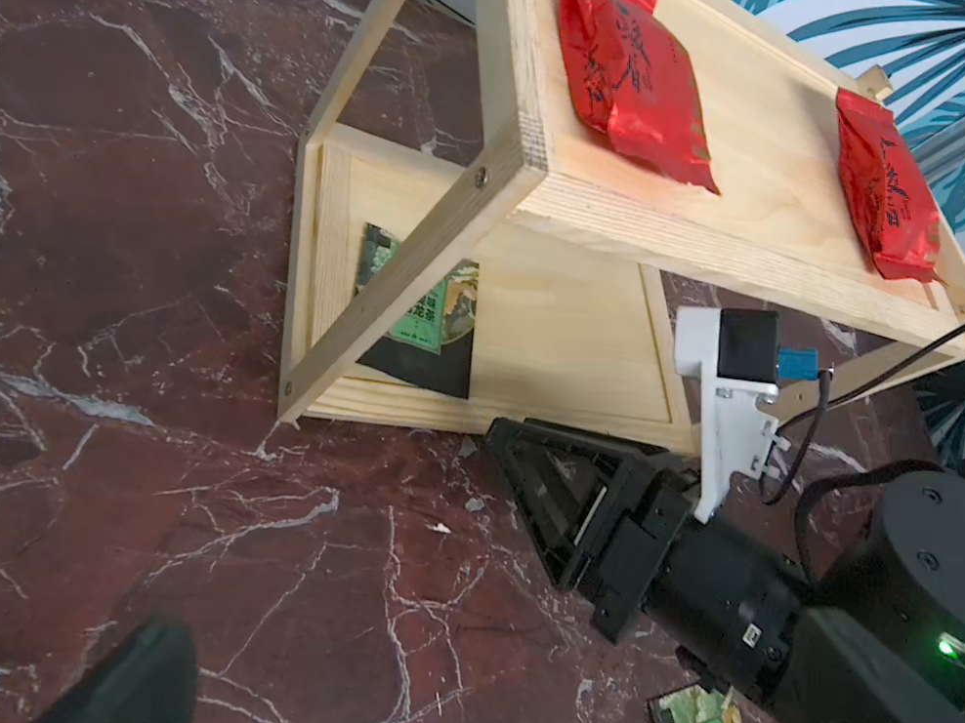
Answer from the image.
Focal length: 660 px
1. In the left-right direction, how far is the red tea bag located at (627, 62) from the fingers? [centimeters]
5 centimeters to the right to line up with the red tea bag located at (627, 62).
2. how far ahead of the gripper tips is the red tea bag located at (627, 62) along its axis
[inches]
7 inches from the fingertips.
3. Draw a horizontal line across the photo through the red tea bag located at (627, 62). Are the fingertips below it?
Yes.
